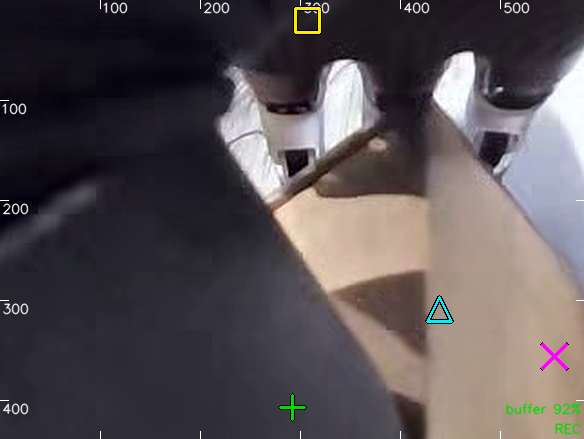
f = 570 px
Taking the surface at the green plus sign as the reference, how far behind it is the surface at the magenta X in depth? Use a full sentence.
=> The additional distance from the camera to the surface at the magenta X, beyond the surface at the green plus sign, is 2.5 cm.
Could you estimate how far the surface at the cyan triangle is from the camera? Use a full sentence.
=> The distance from the camera to the surface at the cyan triangle is 7.5 cm.
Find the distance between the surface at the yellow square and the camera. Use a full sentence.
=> The surface at the yellow square is at a depth of 8.0 cm.
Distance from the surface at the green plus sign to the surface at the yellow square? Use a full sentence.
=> The straight-line distance between the surface at the yellow square and the surface at the green plus sign is 5.0 cm.
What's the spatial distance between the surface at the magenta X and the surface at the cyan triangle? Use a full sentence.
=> The surface at the magenta X and the surface at the cyan triangle are 2.2 cm apart.
